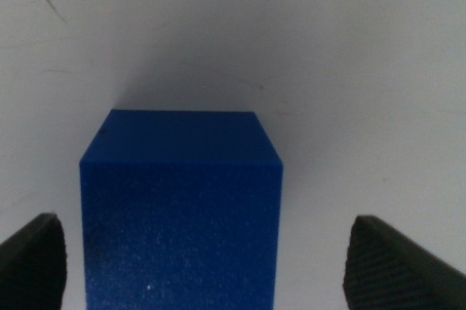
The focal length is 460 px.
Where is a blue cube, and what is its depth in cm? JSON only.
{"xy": [180, 167], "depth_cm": 11.8}
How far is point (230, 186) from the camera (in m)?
0.119
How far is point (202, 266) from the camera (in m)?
0.125
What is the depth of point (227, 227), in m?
0.122
